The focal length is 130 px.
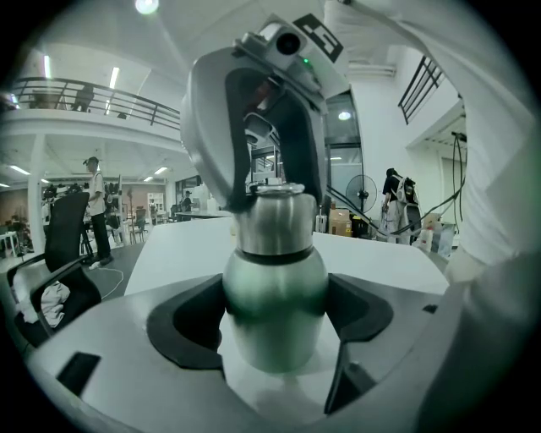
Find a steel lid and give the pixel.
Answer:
[272, 215]

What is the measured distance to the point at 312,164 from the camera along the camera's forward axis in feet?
0.28

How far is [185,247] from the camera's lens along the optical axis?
336mm

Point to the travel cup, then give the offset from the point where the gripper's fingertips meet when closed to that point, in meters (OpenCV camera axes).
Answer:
[274, 291], offset (-0.008, -0.012, -0.046)

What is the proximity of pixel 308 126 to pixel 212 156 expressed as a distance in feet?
0.24

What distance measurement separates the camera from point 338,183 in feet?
10.48

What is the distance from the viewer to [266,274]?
6.6cm

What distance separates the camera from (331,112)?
9.670 ft

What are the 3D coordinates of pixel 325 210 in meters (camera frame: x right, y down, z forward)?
(1.309, -0.151, 3.084)

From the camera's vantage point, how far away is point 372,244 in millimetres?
323

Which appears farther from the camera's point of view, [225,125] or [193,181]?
[193,181]

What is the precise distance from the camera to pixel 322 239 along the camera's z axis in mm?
408

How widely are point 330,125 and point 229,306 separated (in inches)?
169.80

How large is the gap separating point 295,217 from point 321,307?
6.6 centimetres

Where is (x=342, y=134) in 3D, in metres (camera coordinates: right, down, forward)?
(1.890, -2.238, 2.912)

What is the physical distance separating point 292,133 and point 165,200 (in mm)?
5412

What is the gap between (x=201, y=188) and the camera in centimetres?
411.6

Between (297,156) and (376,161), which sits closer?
(297,156)

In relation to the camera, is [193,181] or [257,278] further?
[193,181]
